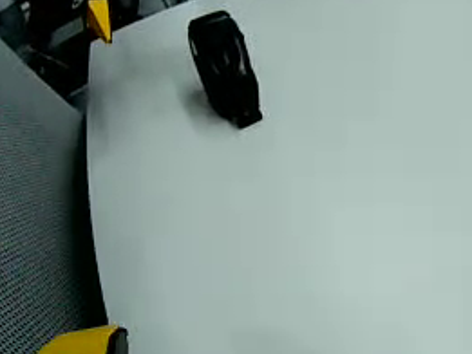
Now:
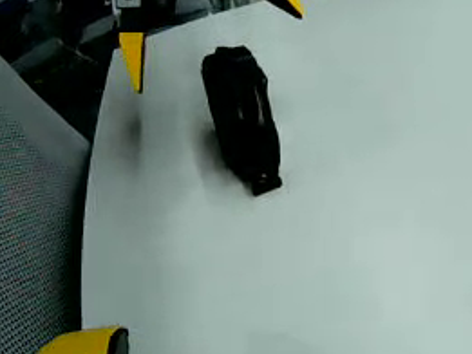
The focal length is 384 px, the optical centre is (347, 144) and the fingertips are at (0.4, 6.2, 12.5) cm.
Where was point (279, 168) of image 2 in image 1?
[259, 108]
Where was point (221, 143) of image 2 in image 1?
[207, 91]
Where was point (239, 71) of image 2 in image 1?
[219, 29]
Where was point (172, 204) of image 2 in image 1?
[165, 164]
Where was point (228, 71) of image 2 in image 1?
[209, 31]
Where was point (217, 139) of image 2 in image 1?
[203, 91]
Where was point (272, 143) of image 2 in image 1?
[253, 90]
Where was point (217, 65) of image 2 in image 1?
[200, 27]
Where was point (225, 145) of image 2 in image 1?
[210, 91]
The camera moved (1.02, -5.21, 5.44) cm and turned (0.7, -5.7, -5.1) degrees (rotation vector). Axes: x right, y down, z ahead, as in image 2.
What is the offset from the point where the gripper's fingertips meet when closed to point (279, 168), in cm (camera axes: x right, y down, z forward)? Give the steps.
Match in image 1: (259, 108)
Lens distortion: small
With the camera's turn undone = (259, 108) rotated by (-0.7, 5.7, 5.1) degrees = (302, 107)
Parallax in y = 107 - 168 = -61 px
Pixels from centre = 107 - 144 = -37 px
Depth = (focal length · move down - pixels from centre · move ahead) / parallax = (384 · (-5.21) - (-37) · 5.44) / (-61) = (-2000.64 - (-201.28)) / (-61) = -1799.36 / (-61) = 29.5 cm
Right of the camera ≈ -5.4 cm
Down from the camera ≈ 1.9 cm
Offset = (right, down, depth) - fingertips = (-5.4, 1.9, 29.5) - (0.4, 6.2, 12.5) = (-5.8, -4.3, 17.0) cm
Between the fingers? no
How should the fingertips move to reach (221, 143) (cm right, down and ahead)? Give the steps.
Match in image 1: (207, 91)
Lens distortion: too large to triangulate
Estimated depth ≈ 29.6 cm
Right of the camera ≈ -10.1 cm
Down from the camera ≈ -0.1 cm
Offset = (right, down, depth) - fingertips = (-10.1, -0.1, 29.6) - (0.4, 6.2, 12.5) = (-10.5, -6.3, 17.1) cm
Between the fingers? no
